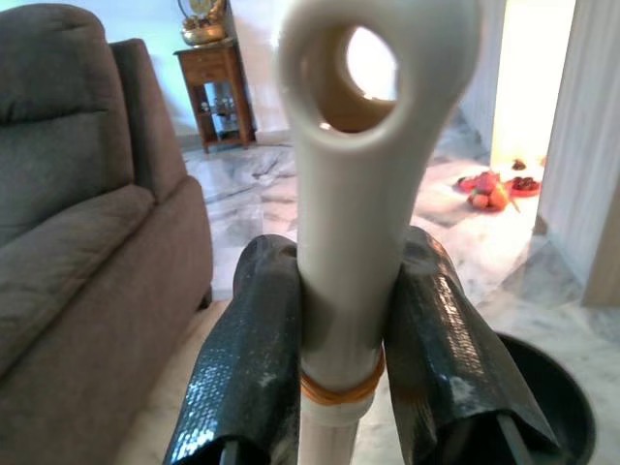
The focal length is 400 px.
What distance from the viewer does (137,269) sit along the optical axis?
883mm

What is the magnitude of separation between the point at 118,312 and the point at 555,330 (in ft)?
3.568

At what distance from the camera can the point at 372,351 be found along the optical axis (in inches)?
3.56

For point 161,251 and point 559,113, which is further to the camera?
point 559,113

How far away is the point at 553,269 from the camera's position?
126.3 cm

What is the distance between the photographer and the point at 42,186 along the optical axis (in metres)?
0.874

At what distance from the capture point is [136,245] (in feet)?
2.912

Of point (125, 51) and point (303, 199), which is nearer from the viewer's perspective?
point (303, 199)

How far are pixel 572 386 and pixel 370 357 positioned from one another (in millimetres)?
695

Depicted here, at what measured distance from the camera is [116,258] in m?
0.844

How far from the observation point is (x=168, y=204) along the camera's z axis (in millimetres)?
1016

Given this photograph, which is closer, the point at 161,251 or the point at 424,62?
the point at 424,62

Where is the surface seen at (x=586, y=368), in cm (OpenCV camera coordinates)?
(65.1, 32.7, 93.6)

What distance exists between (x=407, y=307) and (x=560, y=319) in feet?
4.041

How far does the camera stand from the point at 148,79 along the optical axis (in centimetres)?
98.6

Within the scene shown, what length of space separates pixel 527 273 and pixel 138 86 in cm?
125.8

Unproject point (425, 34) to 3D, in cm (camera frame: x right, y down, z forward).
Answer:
(2.3, -3.9, 7.9)

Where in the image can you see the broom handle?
(363, 145)
